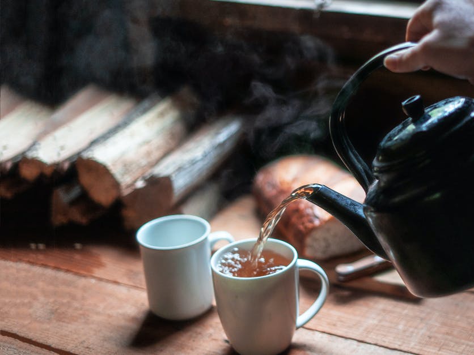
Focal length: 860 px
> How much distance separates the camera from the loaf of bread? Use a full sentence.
In this image, the depth of the loaf of bread is roughly 44.9 inches.
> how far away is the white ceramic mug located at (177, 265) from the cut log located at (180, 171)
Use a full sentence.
The cut log located at (180, 171) and the white ceramic mug located at (177, 265) sit about 9.8 inches from each other.
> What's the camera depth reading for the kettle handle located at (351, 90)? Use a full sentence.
The estimated depth of the kettle handle located at (351, 90) from the camera is 30.5 inches.
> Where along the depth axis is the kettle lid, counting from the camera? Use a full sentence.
By my estimate, the kettle lid is 29.2 inches from the camera.
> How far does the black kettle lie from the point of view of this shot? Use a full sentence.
Relative to the camera, the black kettle sits at a depth of 28.5 inches.
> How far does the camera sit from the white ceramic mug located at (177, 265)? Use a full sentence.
By my estimate, the white ceramic mug located at (177, 265) is 38.5 inches from the camera.
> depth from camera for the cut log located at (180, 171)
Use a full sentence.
The cut log located at (180, 171) sits 47.3 inches from the camera.
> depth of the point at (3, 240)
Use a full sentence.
The distance between the lens and the point at (3, 240) is 46.7 inches.
